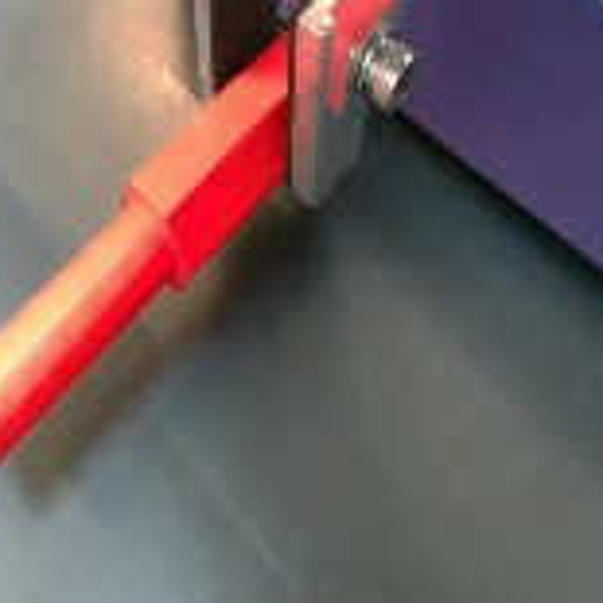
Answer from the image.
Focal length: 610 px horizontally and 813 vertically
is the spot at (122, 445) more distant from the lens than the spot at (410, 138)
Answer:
No.
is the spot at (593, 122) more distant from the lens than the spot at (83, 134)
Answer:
No.
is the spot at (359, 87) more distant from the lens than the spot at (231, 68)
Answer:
No.
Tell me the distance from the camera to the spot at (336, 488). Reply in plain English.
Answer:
I'd estimate 13.2 cm.
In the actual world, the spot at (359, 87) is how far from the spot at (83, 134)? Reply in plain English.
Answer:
Looks like 8.9 cm.
